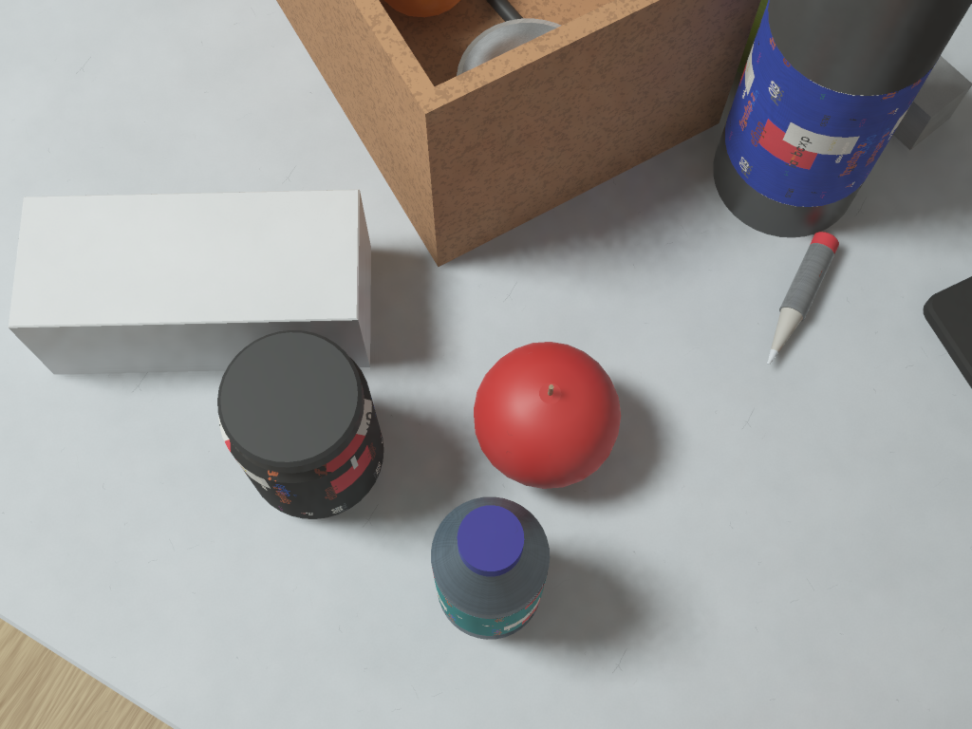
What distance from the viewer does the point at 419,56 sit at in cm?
77.4

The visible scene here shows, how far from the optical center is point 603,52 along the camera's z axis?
23.84 inches

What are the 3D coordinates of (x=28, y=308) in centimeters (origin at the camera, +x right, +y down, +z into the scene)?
(-23.9, -3.0, 63.8)

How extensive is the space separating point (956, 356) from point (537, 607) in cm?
28.1

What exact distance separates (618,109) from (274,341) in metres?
0.23

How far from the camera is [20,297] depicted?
2.100ft

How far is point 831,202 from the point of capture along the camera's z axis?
696 millimetres

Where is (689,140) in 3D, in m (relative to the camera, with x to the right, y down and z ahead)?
(0.126, -0.139, 0.757)

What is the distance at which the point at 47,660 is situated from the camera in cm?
157.0

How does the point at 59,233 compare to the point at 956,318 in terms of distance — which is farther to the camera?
the point at 956,318

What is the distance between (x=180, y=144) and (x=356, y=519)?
26.4 centimetres

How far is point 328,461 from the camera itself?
591 millimetres

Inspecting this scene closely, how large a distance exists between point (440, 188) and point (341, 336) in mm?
96

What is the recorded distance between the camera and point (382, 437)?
0.68 metres

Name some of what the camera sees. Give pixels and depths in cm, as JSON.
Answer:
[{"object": "jar", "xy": [301, 423], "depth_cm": 58.5}, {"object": "box", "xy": [188, 277], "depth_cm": 64.4}]

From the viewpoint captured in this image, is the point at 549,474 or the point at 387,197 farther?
the point at 387,197

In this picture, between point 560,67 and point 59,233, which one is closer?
point 560,67

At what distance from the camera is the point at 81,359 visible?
0.68m
